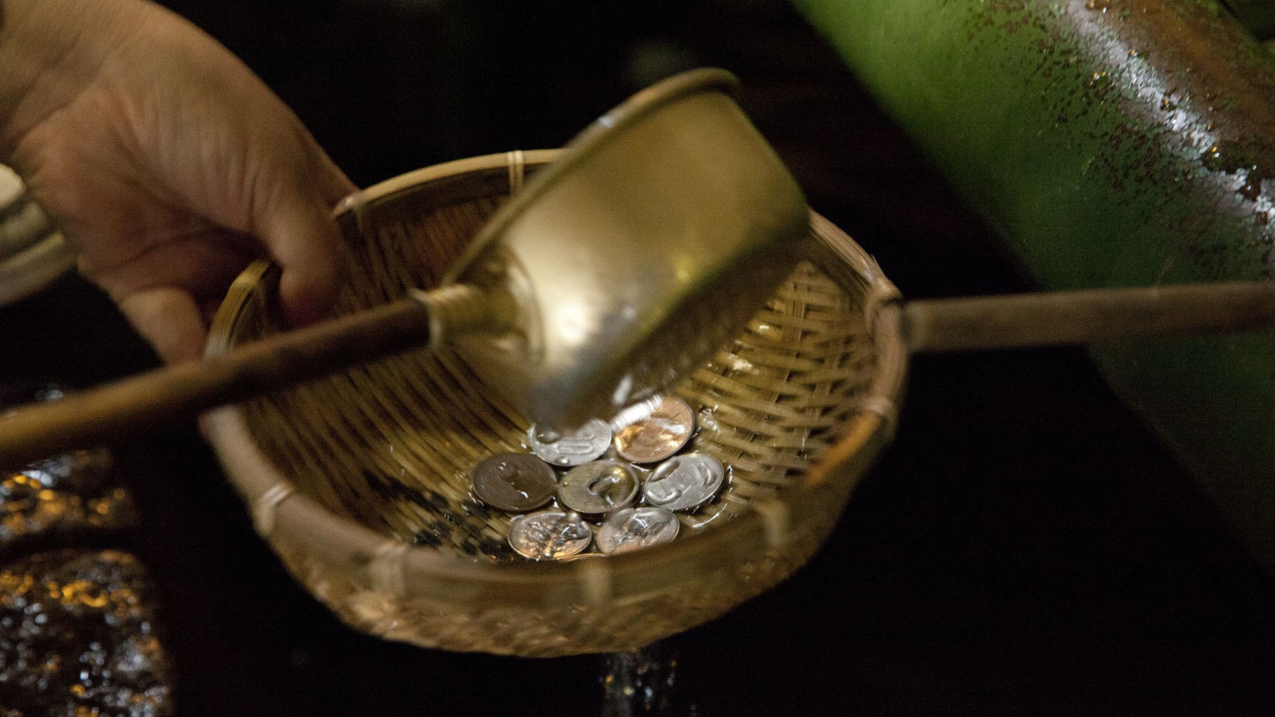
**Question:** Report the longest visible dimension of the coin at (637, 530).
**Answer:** 2.2cm

